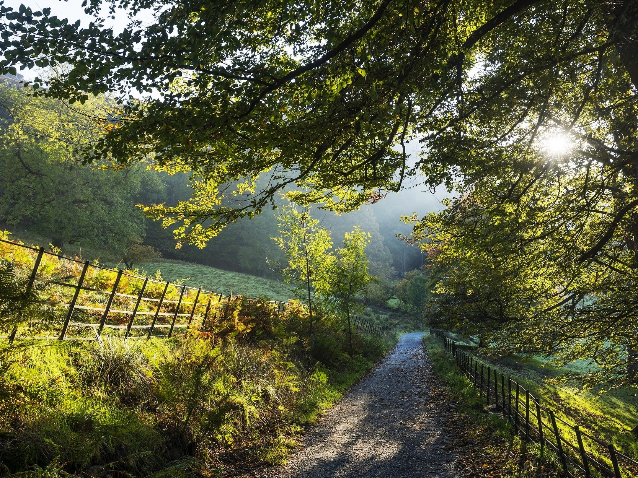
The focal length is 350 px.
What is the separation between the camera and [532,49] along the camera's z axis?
5798 millimetres

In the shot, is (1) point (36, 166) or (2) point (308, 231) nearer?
(2) point (308, 231)

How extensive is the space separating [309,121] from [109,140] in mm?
2431

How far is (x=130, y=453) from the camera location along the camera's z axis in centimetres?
468

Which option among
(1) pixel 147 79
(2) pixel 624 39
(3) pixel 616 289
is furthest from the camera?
(3) pixel 616 289

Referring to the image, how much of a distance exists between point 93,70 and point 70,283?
5.05 metres

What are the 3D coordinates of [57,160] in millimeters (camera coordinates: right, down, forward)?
(-20744, -6305, 29383)

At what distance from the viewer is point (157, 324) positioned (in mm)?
9691

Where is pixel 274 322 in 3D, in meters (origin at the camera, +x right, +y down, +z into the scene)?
(-1.57, 3.02, 12.98)

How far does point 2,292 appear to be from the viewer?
4.04 meters

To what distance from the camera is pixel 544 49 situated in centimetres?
582

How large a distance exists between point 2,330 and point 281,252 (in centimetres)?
5483

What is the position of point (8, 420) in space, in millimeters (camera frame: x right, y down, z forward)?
(-3346, 1969, 4026)

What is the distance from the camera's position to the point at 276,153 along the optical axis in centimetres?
600

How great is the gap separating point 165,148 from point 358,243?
13.2m

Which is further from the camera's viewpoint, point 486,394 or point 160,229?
point 160,229

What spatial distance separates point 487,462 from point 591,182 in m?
5.75

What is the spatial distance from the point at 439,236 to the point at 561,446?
15.0 feet

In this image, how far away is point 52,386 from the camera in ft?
15.6

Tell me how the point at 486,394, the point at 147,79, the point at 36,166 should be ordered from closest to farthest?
the point at 147,79 → the point at 486,394 → the point at 36,166

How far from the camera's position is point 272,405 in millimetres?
8152

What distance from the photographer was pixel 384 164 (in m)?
6.94
